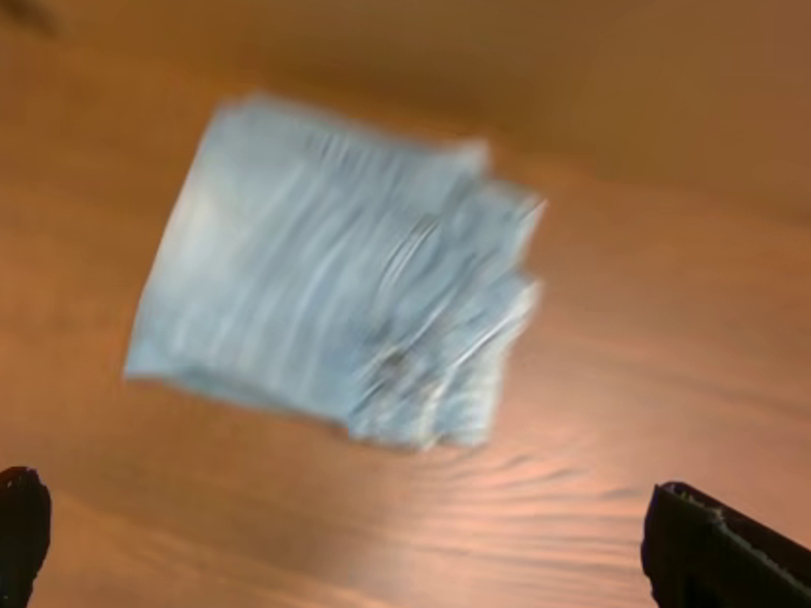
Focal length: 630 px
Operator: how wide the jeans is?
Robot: Approximately 292 millimeters
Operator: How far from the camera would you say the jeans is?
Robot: Approximately 465 millimeters
